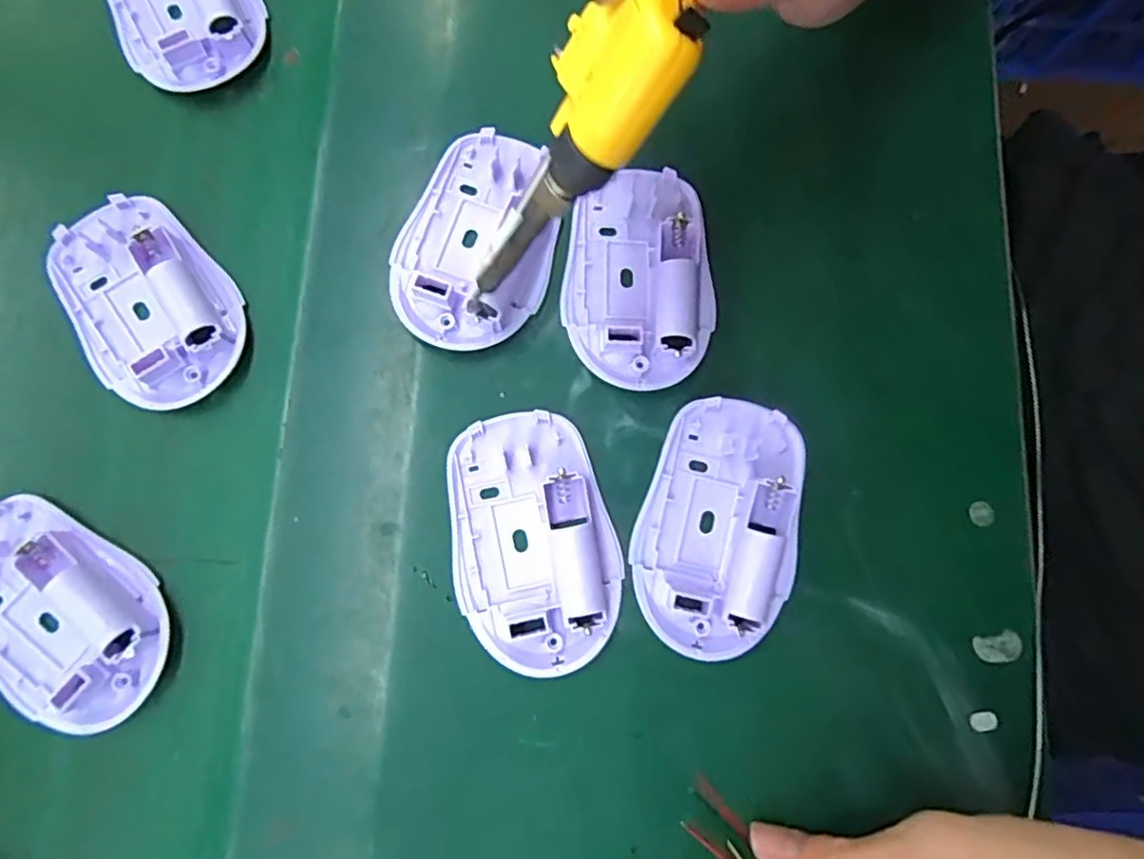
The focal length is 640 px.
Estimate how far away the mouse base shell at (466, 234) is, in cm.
26.7
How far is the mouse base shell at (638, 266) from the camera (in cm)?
26.4
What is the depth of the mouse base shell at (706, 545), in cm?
24.6
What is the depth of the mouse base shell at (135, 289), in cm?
26.0
